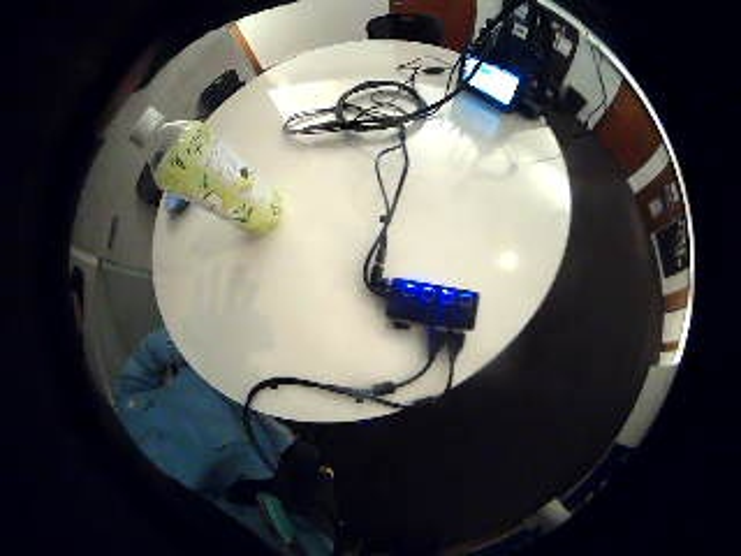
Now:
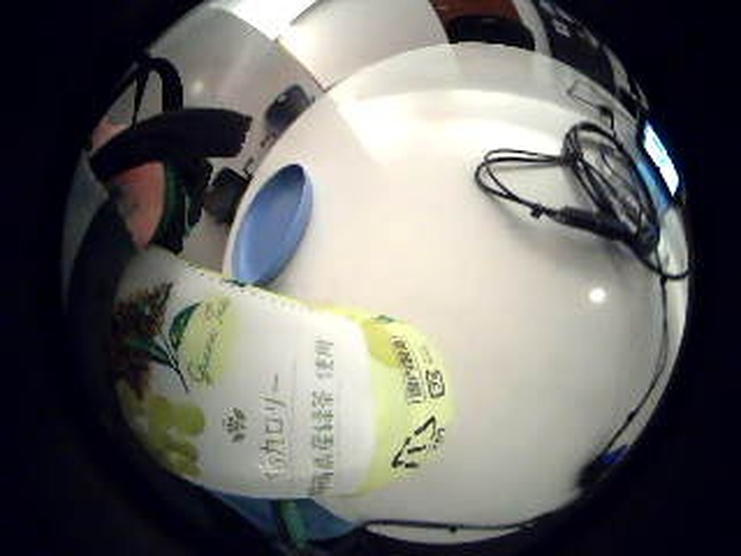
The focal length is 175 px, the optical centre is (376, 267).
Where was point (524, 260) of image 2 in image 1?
[290, 158]
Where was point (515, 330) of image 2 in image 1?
[280, 185]
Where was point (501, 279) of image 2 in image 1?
[278, 168]
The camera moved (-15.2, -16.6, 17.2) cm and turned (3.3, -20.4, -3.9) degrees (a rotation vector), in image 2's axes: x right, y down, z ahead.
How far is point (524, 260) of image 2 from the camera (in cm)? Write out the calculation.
Match in image 1: (290, 158)
Lens distortion: too large to triangulate
Depth ≈ 11.1 cm
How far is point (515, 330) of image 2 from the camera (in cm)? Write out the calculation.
Match in image 1: (280, 185)
Lens distortion: too large to triangulate
Depth ≈ 10.3 cm
